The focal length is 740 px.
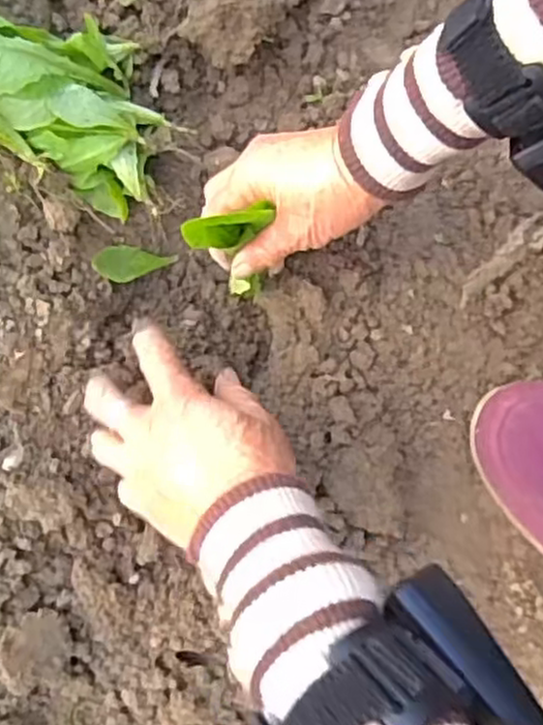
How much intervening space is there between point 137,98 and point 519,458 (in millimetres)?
306

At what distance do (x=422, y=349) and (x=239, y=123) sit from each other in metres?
0.183

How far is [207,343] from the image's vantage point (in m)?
0.467

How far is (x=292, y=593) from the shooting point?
28.2cm

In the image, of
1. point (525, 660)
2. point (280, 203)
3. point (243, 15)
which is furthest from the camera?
point (525, 660)

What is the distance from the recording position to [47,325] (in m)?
0.428

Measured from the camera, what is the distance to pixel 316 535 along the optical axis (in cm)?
30.4

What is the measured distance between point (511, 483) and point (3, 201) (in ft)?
1.064

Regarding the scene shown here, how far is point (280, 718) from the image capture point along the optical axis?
0.270 metres

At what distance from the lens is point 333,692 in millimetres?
260

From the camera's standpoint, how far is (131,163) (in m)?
0.416

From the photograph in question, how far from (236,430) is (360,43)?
27.9cm

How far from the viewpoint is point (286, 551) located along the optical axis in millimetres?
298

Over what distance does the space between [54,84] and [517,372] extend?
31.3cm

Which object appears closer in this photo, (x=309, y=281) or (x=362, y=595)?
(x=362, y=595)

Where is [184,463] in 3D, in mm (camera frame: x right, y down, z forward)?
(-40, 45, 343)

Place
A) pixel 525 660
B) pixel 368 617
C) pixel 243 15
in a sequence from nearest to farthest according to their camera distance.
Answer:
pixel 368 617
pixel 243 15
pixel 525 660

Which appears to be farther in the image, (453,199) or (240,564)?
(453,199)

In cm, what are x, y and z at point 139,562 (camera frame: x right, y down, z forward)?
(-7.7, 11.4, 43.8)

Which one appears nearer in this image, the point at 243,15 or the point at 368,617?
the point at 368,617

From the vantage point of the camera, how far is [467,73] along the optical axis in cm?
30.1

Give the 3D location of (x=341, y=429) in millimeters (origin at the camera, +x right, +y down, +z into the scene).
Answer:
(38, 36, 436)

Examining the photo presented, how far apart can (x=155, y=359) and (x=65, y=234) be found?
110 mm
